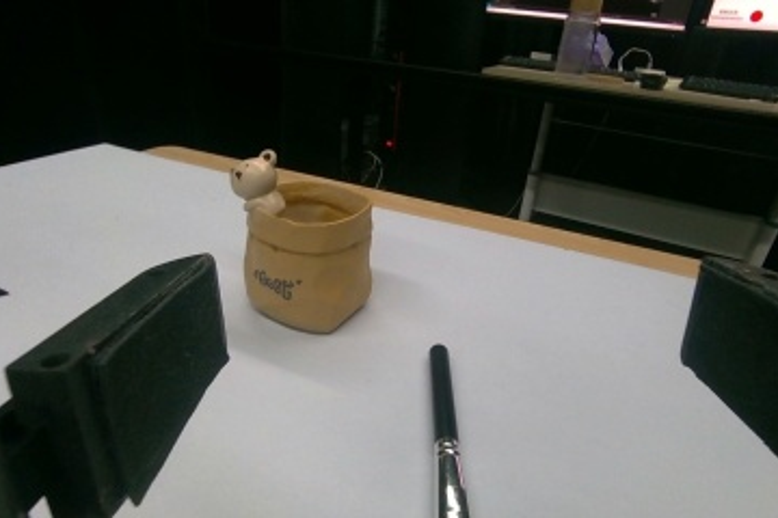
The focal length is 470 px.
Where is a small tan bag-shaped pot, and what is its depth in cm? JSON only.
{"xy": [307, 279], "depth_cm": 27.7}
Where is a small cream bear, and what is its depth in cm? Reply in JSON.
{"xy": [253, 175], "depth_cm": 27.0}
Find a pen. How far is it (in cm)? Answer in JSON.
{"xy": [450, 488], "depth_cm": 19.3}
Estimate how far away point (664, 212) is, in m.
1.567
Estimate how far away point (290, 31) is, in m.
1.528
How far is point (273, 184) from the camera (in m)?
0.279
